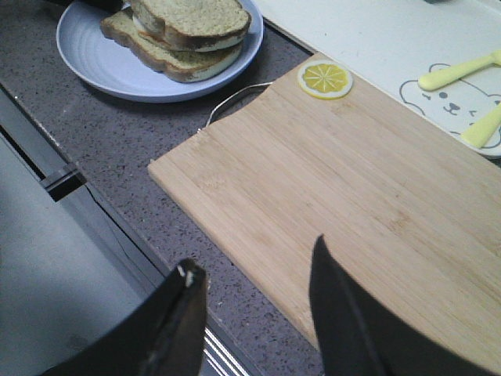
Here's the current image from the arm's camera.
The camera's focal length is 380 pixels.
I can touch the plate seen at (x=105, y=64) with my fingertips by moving 164 mm to the left, 39 mm up and 348 mm forward.
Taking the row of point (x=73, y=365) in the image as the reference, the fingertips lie above it.
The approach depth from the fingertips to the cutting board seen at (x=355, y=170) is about 235 mm.
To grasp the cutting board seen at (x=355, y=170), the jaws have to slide right.
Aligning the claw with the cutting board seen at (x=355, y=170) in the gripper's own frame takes 93 mm to the right and 45 mm down.
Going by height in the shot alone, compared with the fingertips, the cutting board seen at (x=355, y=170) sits higher.
